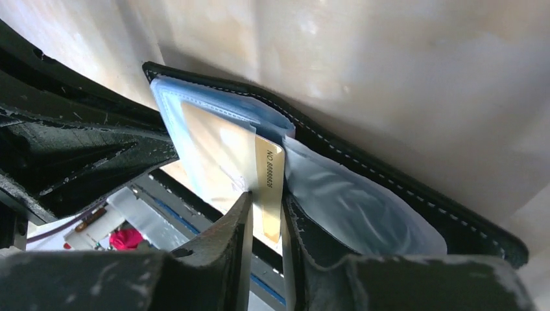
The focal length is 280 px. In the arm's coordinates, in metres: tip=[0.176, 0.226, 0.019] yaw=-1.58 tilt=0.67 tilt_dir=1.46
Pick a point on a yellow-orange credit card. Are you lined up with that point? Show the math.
Yellow-orange credit card: pixel (267, 179)
Going straight down, the gripper lands at: (275, 187)
Error right in the picture ≈ 0.007 m, after correcting for the viewing angle (in raw pixels, the point is left of the landing spot)
Error up in the picture ≈ 0.027 m
Picture right, in the arm's axes = (cos(yaw), sin(yaw)) = (cos(-1.58), sin(-1.58)) = (-0.009, -1.000)
Picture up, in the arm's axes = (-sin(yaw), cos(yaw)) = (1.000, -0.009)
Move = error right × picture right + error up × picture up = 0.007 × (-0.009, -1.000) + 0.027 × (1.000, -0.009) = (0.027, -0.007) m
New position = tip + move = (0.176, 0.226) + (0.027, -0.007) = (0.203, 0.219) m
Length of the move = √(0.027² + (-0.007)²) = 0.028 m
Lined up (within 0.02 m)? 0.028 ≥ 0.02, so no
